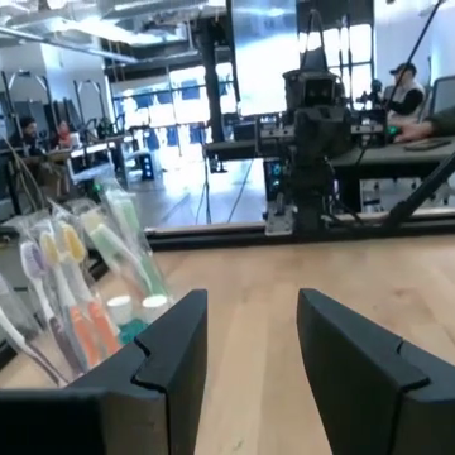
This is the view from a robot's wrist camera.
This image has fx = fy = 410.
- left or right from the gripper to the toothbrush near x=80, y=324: left
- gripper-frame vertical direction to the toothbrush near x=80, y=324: down
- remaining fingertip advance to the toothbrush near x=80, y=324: 6.9 inches
